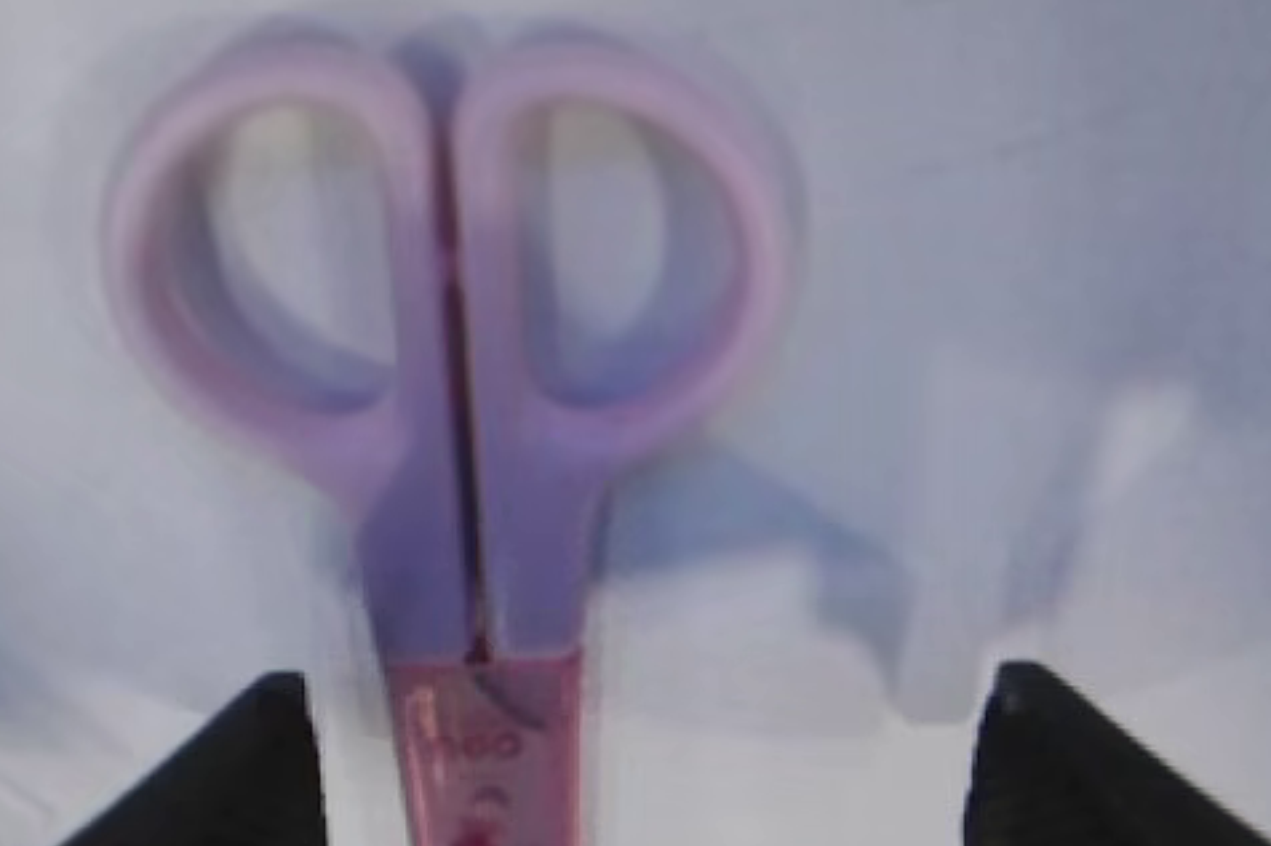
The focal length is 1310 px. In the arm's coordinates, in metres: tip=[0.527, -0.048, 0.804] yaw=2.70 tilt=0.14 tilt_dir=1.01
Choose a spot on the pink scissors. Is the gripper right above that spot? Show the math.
Pink scissors: at (465, 535)
Where the gripper would land: (639, 649)
Gap right in the image ≈ -0.016 m
Gap up in the image ≈ 0.017 m
Image right, in the arm's axes = (cos(yaw), sin(yaw)) = (cos(2.70), sin(2.70)) = (-0.904, 0.427)
Image up, in the arm's axes = (-sin(yaw), cos(yaw)) = (-0.427, -0.904)
Move = gap right * image right + gap up * image up = -0.016 * (-0.904, 0.427) + 0.017 * (-0.427, -0.904) = (0.007, -0.022) m
New position = tip + move = (0.527, -0.048) + (0.007, -0.022) = (0.534, -0.070) m
Length of the move = sqrt(0.007^2 + (-0.022)^2) = 0.023 m
Lined up (within 0.02 m)? 0.023 >= 0.02, so no
